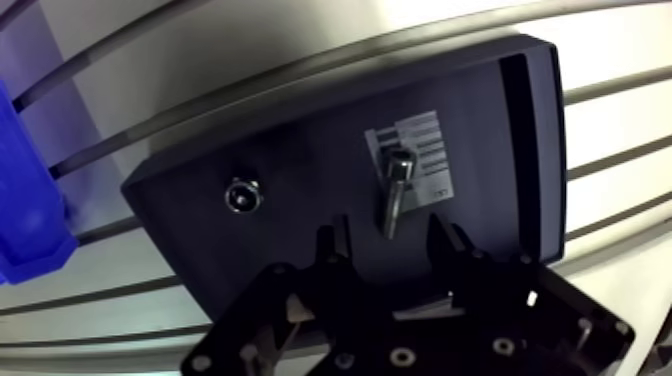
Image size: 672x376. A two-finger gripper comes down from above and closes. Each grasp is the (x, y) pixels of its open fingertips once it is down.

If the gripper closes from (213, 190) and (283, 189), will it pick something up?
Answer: Yes

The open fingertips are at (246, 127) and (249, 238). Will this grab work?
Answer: No

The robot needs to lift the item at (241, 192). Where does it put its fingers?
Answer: [[210, 173], [283, 202]]

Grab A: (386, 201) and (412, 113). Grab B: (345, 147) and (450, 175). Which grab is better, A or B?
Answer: B

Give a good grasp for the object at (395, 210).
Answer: [[359, 192], [422, 198]]

